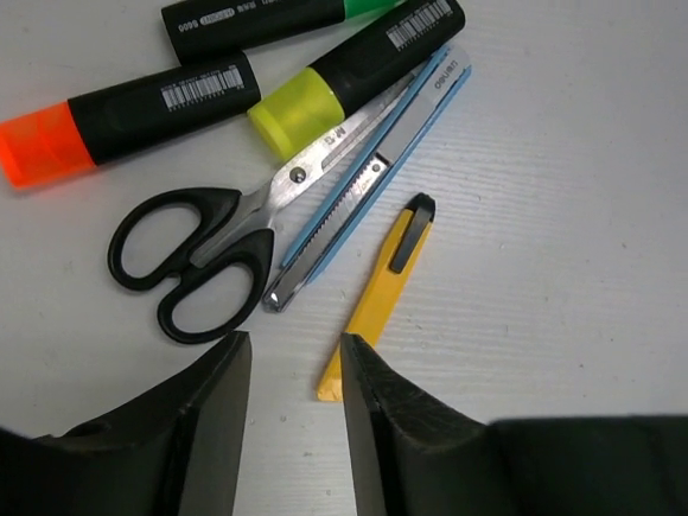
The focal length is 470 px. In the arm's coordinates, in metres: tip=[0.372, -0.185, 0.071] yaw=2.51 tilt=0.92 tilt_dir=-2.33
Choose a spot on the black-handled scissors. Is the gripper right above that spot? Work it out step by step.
Black-handled scissors: at (233, 236)
Going straight down, the gripper lands at: (278, 331)
Offset right in the image: about -0.020 m
Offset up in the image: about 0.040 m
Image right, in the arm's axes = (cos(yaw), sin(yaw)) = (cos(2.51), sin(2.51)) = (-0.807, 0.590)
Image up, in the arm's axes = (-sin(yaw), cos(yaw)) = (-0.590, -0.807)
Move = offset right * image right + offset up * image up = -0.020 * (-0.807, 0.590) + 0.040 * (-0.590, -0.807) = (-0.007, -0.044) m
Target = tip + move = (0.372, -0.185) + (-0.007, -0.044) = (0.365, -0.229) m
Length of the move = sqrt((-0.007)^2 + (-0.044)^2) = 0.045 m
Lined up (within 0.02 m)? 0.045 >= 0.02, so no
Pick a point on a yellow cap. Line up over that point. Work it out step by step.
Yellow cap: at (301, 109)
Going straight down, the gripper lands at: (278, 331)
Offset right in the image: about 0.008 m
Offset up in the image: about 0.092 m
Image right, in the arm's axes = (cos(yaw), sin(yaw)) = (cos(2.51), sin(2.51)) = (-0.807, 0.590)
Image up, in the arm's axes = (-sin(yaw), cos(yaw)) = (-0.590, -0.807)
Move = offset right * image right + offset up * image up = 0.008 * (-0.807, 0.590) + 0.092 * (-0.590, -0.807) = (-0.061, -0.070) m
Target = tip + move = (0.372, -0.185) + (-0.061, -0.070) = (0.311, -0.255) m
Length of the move = sqrt((-0.061)^2 + (-0.070)^2) = 0.093 m
Already lined up (within 0.02 m)? 0.093 >= 0.02, so no
